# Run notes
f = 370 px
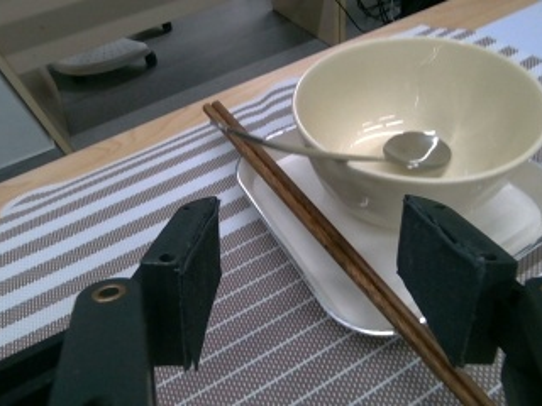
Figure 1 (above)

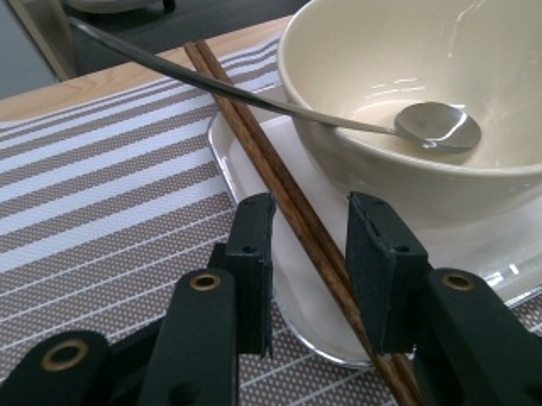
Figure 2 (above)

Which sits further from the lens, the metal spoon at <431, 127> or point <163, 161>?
point <163, 161>
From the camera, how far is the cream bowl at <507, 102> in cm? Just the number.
17.0
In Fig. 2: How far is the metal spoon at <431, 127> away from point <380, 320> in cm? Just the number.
13.1
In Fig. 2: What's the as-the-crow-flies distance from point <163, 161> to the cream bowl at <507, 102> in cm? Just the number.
17.5
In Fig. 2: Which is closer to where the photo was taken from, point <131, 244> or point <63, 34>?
point <131, 244>
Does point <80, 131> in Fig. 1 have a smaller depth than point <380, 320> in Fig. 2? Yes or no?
No.
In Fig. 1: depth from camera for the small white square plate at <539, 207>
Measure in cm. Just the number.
20.3
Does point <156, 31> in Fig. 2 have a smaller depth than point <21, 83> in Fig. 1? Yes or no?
No.
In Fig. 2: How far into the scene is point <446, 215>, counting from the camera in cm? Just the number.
12.6
